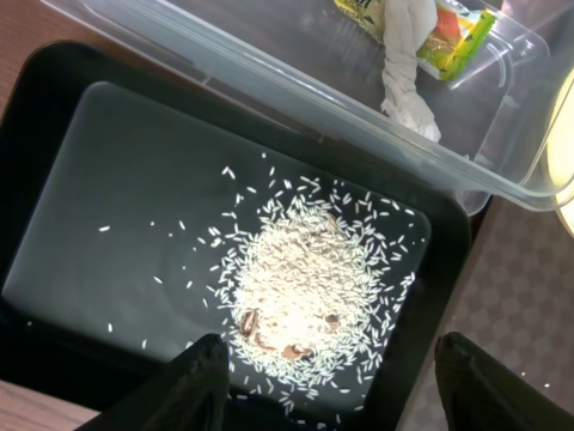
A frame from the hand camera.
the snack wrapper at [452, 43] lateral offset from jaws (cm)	right 8
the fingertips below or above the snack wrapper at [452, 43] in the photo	below
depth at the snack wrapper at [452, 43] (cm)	26
